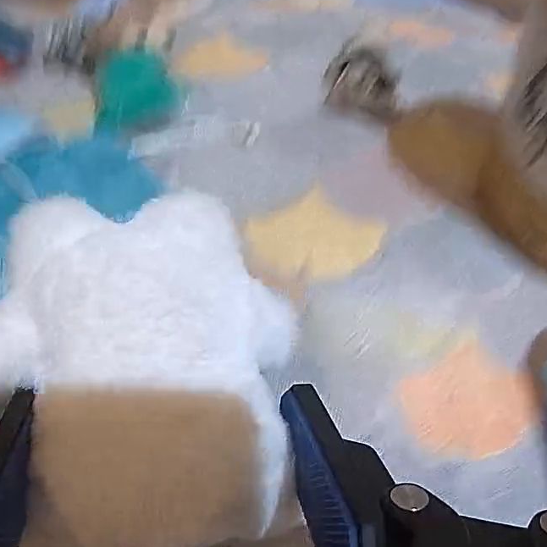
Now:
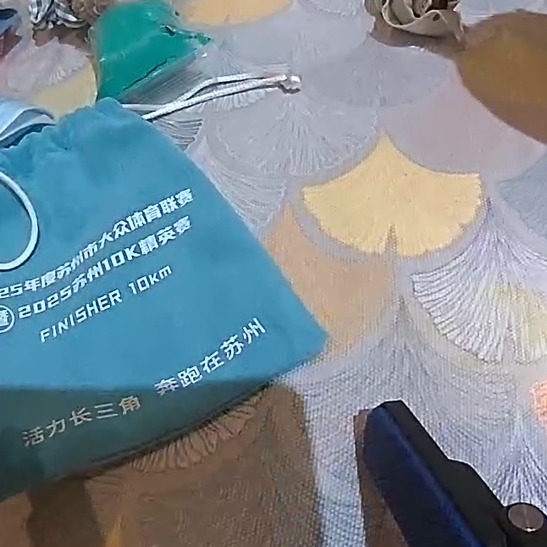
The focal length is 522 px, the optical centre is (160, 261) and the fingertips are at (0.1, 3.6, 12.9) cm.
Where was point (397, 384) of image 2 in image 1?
[295, 369]
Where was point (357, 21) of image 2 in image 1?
[315, 89]
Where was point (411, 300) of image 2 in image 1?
[315, 309]
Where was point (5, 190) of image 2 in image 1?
[14, 191]
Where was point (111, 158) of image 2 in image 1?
[102, 180]
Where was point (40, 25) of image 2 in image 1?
[51, 54]
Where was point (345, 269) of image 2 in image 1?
[268, 282]
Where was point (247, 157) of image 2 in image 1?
[208, 189]
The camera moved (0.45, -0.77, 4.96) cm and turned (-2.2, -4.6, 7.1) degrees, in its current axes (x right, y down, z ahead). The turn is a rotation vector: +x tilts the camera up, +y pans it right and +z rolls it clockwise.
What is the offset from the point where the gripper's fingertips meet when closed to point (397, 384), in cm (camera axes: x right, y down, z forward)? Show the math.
Match in image 1: (295, 369)
Lens distortion: too large to triangulate
Estimated depth ≈ 11.6 cm
Right of the camera ≈ 5.8 cm
Down from the camera ≈ 3.0 cm
Offset = (right, down, depth) - fingertips = (5.8, 3.0, 11.6) - (0.1, 3.6, 12.9) = (5.7, -0.6, -1.3) cm
Between the fingers? no
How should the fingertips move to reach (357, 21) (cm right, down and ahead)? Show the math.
Match in image 1: (315, 89)
Lens distortion: too large to triangulate
Estimated depth ≈ 20.3 cm
Right of the camera ≈ 8.8 cm
Down from the camera ≈ -10.7 cm
Offset = (right, down, depth) - fingertips = (8.8, -10.7, 20.3) - (0.1, 3.6, 12.9) = (8.7, -14.3, 7.4) cm
Between the fingers? no
